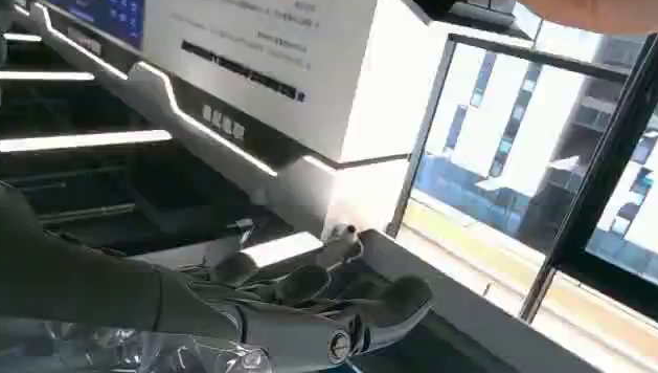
Where along the depth axis is the spot at 473,269, counting from the camera in meters?
3.98 m.
What depth would a depth sensor at the camera report for the spot at 530,209 in meters?
3.59 m.
State how much farther from the camera the spot at 150,56 is than the spot at 292,128. Measure in meters.
1.33 m.
Tell me how far into the scene the spot at 534,218 sits, measured from the camera. Measure in meters.
3.58 m.
i need the depth for the spot at 325,74
Measure in meters.
3.14 m.
Not the pixel distance, the real one: how far is the spot at 150,56 from the spot at 473,269 in meters?
3.90 m.
